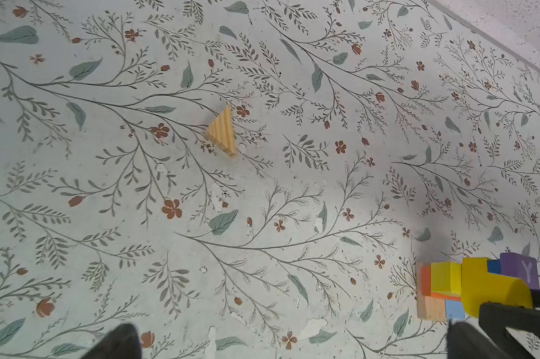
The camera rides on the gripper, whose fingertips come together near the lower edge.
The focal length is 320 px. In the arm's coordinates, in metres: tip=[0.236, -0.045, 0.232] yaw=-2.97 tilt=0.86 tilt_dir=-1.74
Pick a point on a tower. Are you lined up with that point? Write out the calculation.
Tower: pixel (445, 286)
Spot straight below the gripper: (202, 300)
Error right in the image ≈ 0.242 m
Error up in the image ≈ 0.007 m
Image right, in the arm's axes = (cos(yaw), sin(yaw)) = (cos(-2.97), sin(-2.97)) = (-0.985, -0.171)
Image up, in the arm's axes = (-sin(yaw), cos(yaw)) = (0.171, -0.985)
Move = error right · image right + error up · image up = 0.242 · (-0.985, -0.171) + 0.007 · (0.171, -0.985) = (-0.237, -0.048) m
Target = tip + move = (0.236, -0.045) + (-0.237, -0.048) = (-0.001, -0.093) m
Length of the move = √((-0.237)² + (-0.048)²) = 0.242 m
Lined up (within 0.02 m)? 0.242 ≥ 0.02, so no
